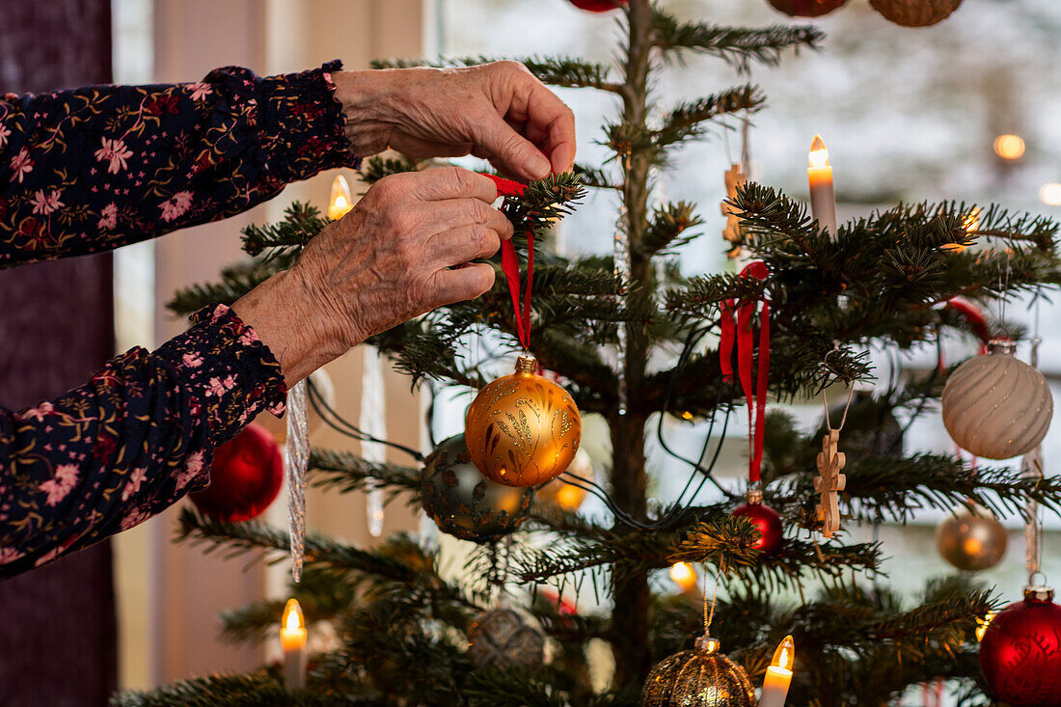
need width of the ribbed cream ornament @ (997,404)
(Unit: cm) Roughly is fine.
8cm
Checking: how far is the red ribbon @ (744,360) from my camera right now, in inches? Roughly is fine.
35in
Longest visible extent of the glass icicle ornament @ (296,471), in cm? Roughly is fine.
14cm
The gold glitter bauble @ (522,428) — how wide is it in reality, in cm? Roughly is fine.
7cm
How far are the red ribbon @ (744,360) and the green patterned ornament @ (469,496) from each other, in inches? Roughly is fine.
8in
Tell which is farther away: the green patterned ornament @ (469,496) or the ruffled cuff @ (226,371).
the green patterned ornament
